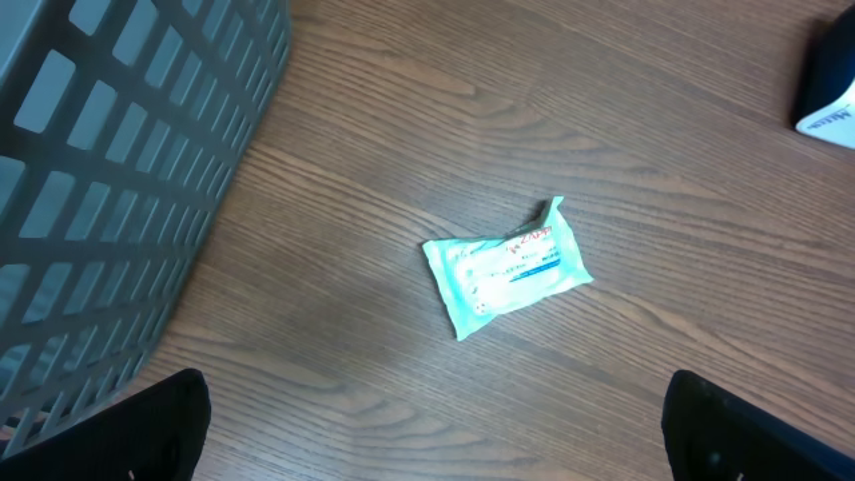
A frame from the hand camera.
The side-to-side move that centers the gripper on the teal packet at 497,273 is 55 mm right.
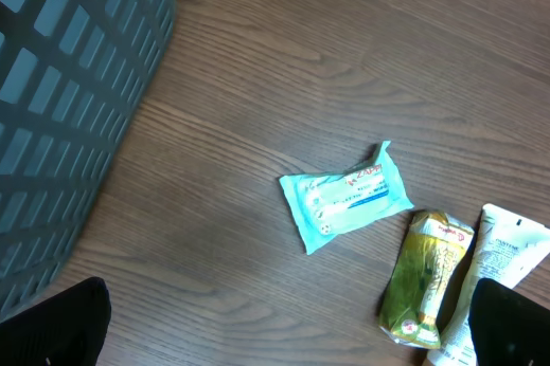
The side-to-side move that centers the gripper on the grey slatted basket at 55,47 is 119 mm left.
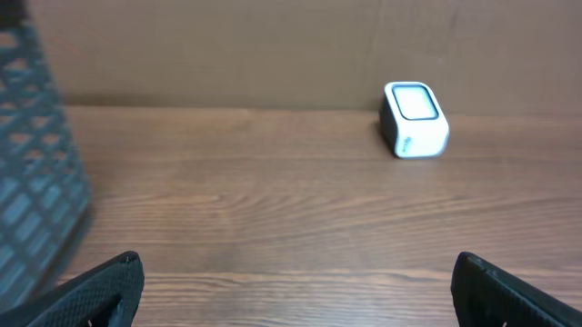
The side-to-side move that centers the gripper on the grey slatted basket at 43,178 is 235 mm left.
